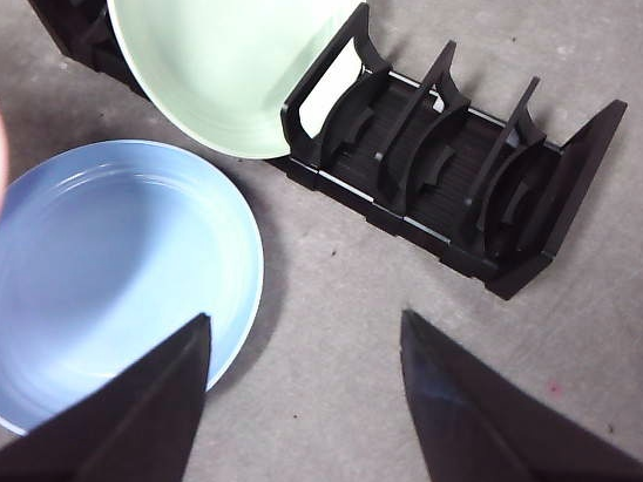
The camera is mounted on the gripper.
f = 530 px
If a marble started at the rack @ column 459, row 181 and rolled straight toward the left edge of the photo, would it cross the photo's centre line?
yes
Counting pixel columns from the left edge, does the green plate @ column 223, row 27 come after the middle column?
no
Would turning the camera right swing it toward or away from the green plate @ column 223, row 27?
away from
